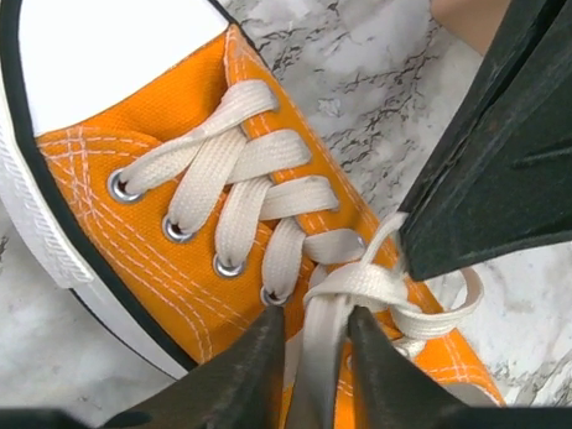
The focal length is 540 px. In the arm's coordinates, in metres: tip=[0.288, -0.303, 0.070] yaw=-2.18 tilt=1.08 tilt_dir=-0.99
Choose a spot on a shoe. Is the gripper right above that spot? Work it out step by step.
Shoe: at (147, 262)
Going straight down, the gripper lands at: (317, 317)
Error right in the image ~ -0.041 m
Error up in the image ~ 0.015 m
Image right, in the arm's axes = (cos(yaw), sin(yaw)) = (cos(-2.18), sin(-2.18)) = (-0.572, -0.820)
Image up, in the arm's axes = (-sin(yaw), cos(yaw)) = (0.820, -0.572)
Move = error right * image right + error up * image up = -0.041 * (-0.572, -0.820) + 0.015 * (0.820, -0.572) = (0.036, 0.025) m
Goal = tip + move = (0.288, -0.303) + (0.036, 0.025) = (0.324, -0.278) m
Distance to move = sqrt(0.036**2 + 0.025**2) = 0.044 m
Lined up (within 0.02 m)? 0.044 >= 0.02, so no
